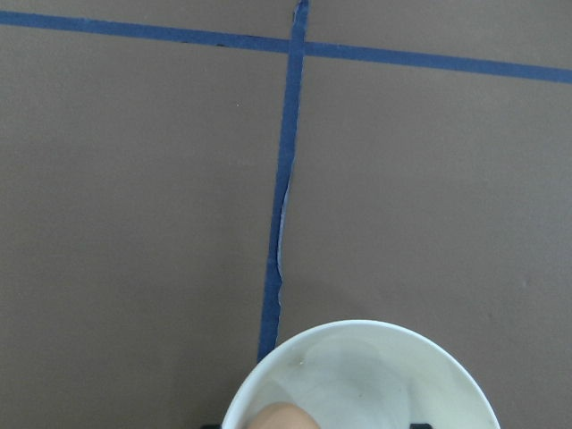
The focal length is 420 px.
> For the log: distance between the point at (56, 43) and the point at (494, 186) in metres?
Roughly 0.281 meters
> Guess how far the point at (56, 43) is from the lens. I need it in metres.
Roughly 0.256 meters
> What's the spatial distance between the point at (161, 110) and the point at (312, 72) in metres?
Roughly 0.095 meters
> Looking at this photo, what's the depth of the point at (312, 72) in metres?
Roughly 0.259 meters
